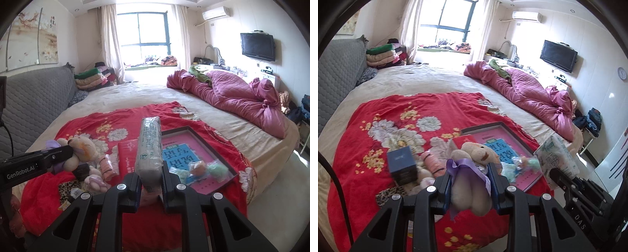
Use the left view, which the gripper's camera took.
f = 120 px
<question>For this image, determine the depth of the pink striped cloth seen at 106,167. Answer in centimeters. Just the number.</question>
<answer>36</answer>
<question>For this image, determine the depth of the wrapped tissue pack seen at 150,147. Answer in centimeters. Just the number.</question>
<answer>11</answer>
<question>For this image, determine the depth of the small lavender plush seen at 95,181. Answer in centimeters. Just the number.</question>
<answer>27</answer>
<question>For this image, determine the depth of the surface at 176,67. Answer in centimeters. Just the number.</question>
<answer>287</answer>
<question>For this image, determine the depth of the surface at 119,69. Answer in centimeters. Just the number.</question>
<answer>235</answer>
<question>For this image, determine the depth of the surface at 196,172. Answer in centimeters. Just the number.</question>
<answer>30</answer>
